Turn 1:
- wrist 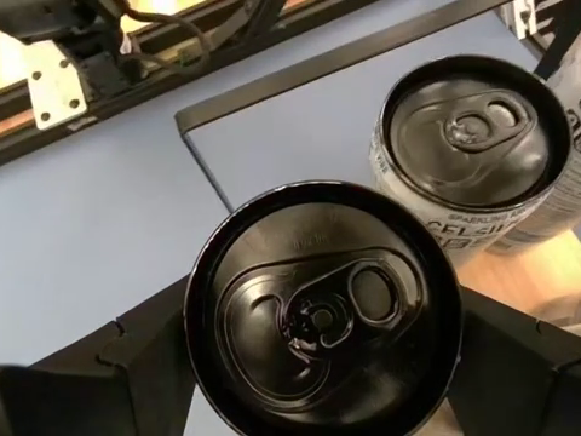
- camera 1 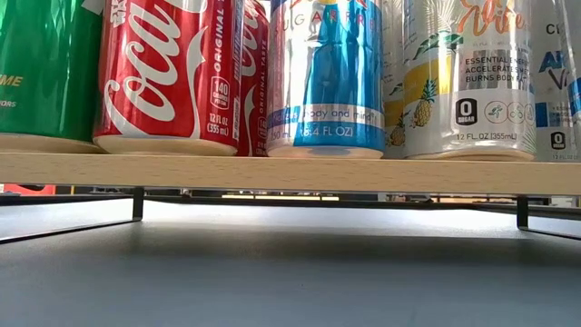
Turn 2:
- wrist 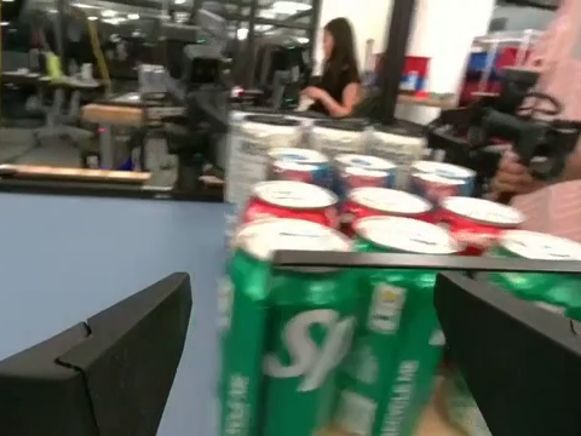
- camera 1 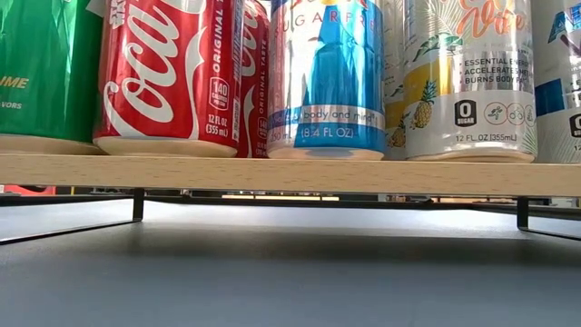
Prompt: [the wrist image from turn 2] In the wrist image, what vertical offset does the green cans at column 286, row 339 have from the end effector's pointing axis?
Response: 44 millimeters down relative to the gripper axis.

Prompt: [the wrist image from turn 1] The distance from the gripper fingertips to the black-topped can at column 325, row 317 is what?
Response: About 27 millimeters.

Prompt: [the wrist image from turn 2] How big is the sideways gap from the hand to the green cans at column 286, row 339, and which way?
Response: Looks like 7 millimeters to the left.

